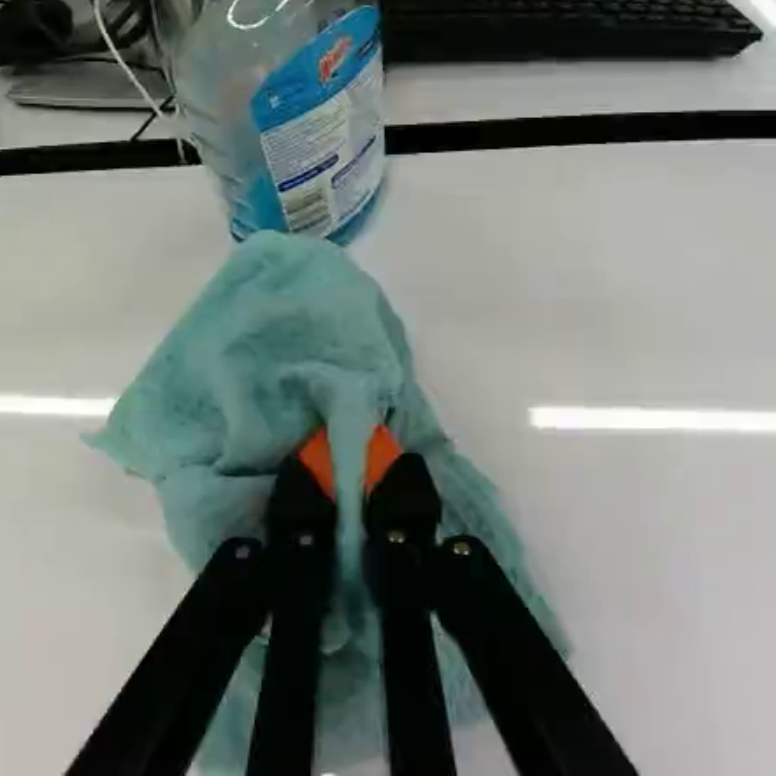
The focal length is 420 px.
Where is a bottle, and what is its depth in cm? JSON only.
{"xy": [267, 16], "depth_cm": 17.0}
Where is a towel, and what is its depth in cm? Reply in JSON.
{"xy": [290, 346], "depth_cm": 15.5}
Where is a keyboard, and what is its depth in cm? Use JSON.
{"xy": [439, 16], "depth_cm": 33.2}
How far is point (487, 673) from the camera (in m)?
0.10
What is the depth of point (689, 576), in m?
0.18
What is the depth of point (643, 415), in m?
0.21
